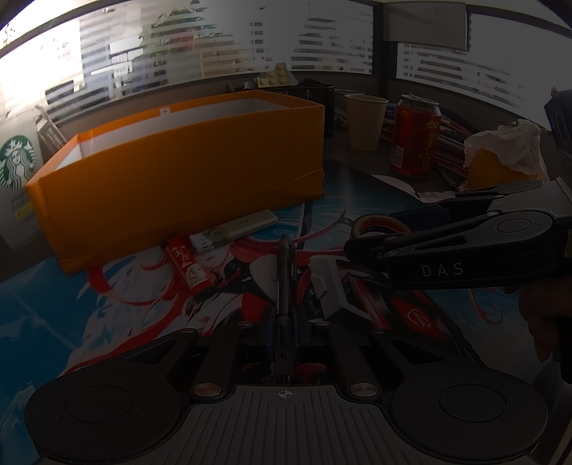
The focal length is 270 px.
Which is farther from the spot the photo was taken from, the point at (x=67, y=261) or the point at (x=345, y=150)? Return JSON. {"value": "point at (x=345, y=150)"}
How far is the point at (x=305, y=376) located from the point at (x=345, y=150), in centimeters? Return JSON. {"value_cm": 38.6}
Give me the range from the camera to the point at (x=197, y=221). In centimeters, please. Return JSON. {"value_cm": 23.2}
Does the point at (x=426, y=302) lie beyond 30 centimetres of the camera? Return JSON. {"value": false}
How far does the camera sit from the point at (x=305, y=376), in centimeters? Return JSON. {"value_cm": 13.0}
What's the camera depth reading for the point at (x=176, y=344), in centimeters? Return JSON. {"value_cm": 8.1}
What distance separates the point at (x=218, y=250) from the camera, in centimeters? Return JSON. {"value_cm": 22.6}
